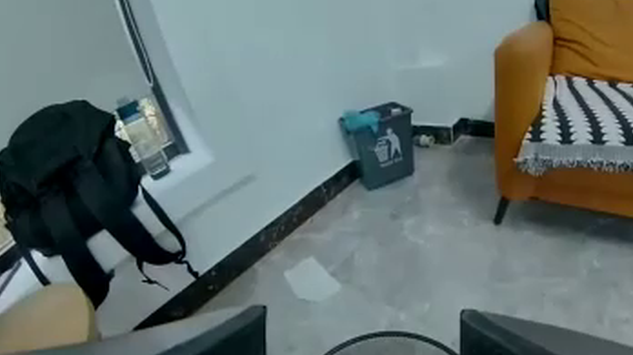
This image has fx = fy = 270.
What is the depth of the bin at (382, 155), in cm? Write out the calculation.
Real size ≈ 24.0 cm
Edges: (354, 155), (411, 133)
Apparent size = sqrt((411 - 354)^2 + (155 - 133)^2) = 61 px
Distance from the camera = focal length * real size / apparent size = 270 * 24.0 / 61 = 106.2 cm
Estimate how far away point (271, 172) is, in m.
0.879
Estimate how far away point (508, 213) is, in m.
0.817
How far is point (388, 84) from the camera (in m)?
1.252
